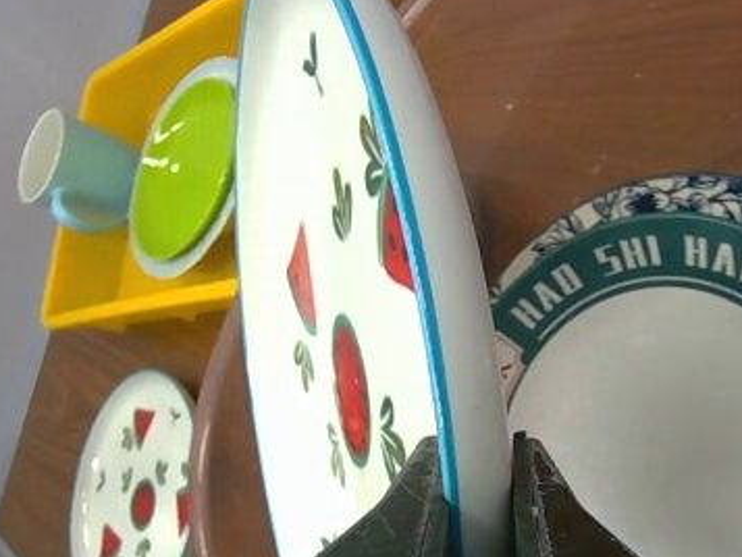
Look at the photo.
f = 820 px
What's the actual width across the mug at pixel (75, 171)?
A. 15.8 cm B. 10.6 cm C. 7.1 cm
B. 10.6 cm
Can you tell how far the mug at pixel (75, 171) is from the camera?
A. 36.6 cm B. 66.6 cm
B. 66.6 cm
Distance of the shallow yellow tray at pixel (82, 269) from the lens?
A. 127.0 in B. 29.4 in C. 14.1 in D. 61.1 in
B. 29.4 in
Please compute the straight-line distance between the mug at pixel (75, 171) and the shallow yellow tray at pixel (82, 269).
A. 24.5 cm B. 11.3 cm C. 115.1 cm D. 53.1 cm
B. 11.3 cm
